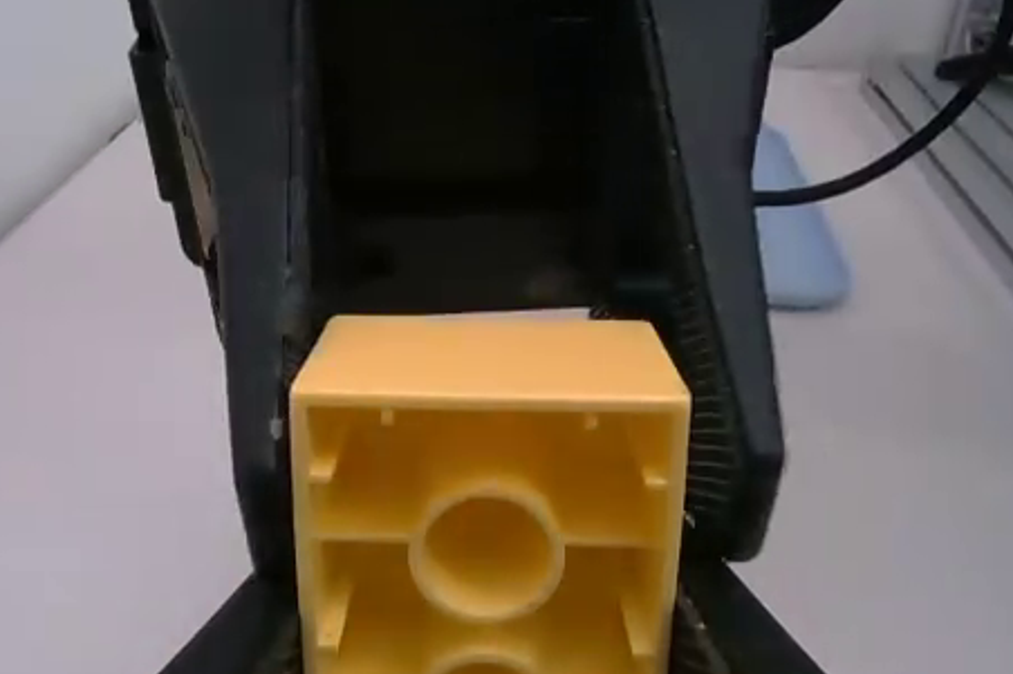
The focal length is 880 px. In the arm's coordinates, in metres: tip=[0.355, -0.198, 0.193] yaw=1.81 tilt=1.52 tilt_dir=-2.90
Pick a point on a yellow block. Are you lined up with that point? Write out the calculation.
Yellow block: pixel (491, 567)
Where the gripper would land if lowered vertically: (485, 567)
Offset right in the picture ≈ 0.001 m
Offset up in the picture ≈ -0.013 m
Picture right, in the arm's axes = (cos(yaw), sin(yaw)) = (cos(1.81), sin(1.81)) = (-0.237, 0.972)
Picture up, in the arm's axes = (-sin(yaw), cos(yaw)) = (-0.972, -0.237)
Move = offset right × picture right + offset up × picture up = 0.001 × (-0.237, 0.972) + (-0.013) × (-0.972, -0.237) = (0.012, 0.004) m
Target = tip + move = (0.355, -0.198) + (0.012, 0.004) = (0.367, -0.194) m
Length of the move = √(0.012² + 0.004²) = 0.013 m
Lined up (within 0.02 m)? 0.013 < 0.02, so yes
